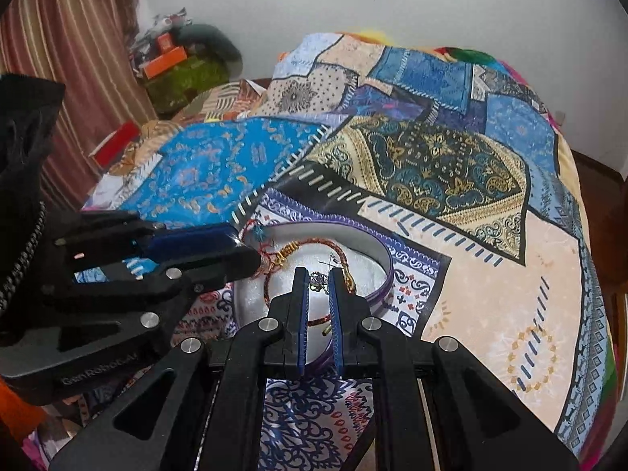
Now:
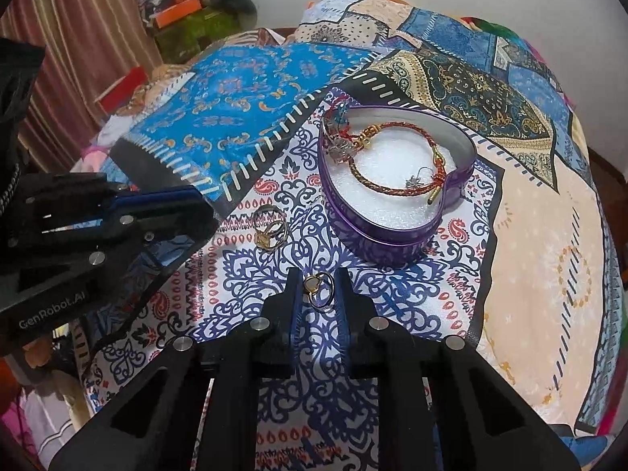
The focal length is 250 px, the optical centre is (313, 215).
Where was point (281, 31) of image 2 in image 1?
[261, 82]
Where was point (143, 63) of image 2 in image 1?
[135, 114]
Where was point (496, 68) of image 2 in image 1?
[474, 101]
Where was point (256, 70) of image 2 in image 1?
[212, 158]
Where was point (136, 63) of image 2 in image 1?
[129, 114]
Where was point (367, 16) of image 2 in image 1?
[335, 65]
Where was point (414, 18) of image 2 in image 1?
[386, 59]
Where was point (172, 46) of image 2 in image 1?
[162, 97]
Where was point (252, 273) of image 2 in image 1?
hidden
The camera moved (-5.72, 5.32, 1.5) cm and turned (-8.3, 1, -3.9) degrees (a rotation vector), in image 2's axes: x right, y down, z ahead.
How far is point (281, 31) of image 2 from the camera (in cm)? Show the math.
Match in image 1: (261, 82)
Lens distortion: too large to triangulate
Depth by eye ≈ 79.2 cm
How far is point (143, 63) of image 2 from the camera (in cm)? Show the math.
Match in image 1: (135, 114)
Lens distortion: too large to triangulate
Depth by eye ≈ 117.2 cm
